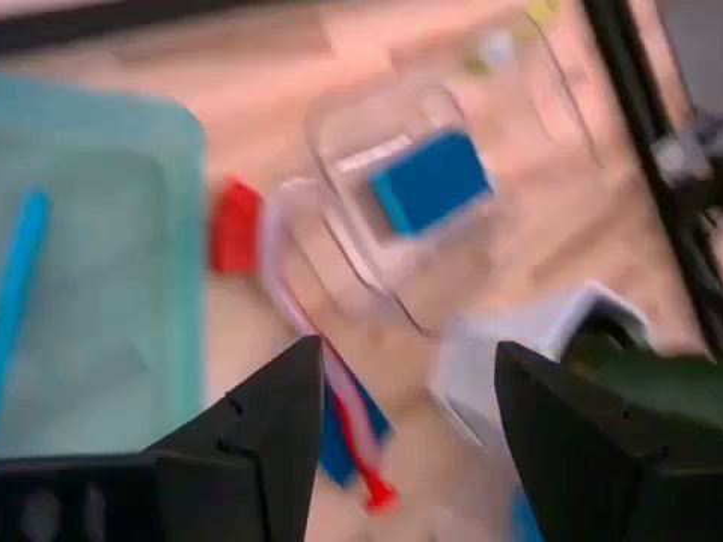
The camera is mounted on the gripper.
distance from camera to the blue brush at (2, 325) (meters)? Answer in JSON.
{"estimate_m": 0.286}
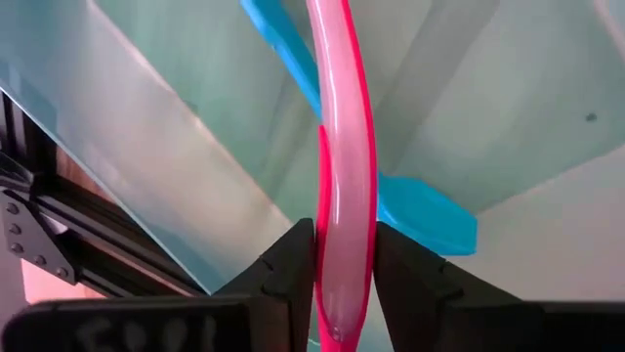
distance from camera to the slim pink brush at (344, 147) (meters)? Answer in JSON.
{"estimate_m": 0.092}
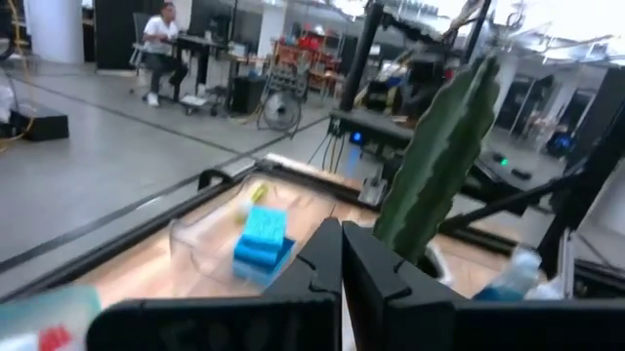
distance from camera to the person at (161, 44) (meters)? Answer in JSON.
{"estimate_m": 3.117}
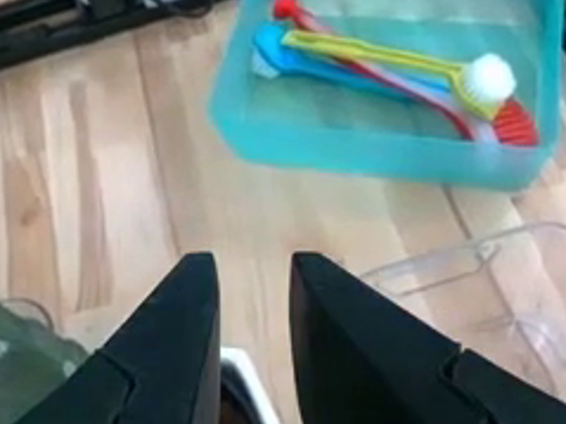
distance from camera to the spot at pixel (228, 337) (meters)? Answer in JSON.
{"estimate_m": 0.566}
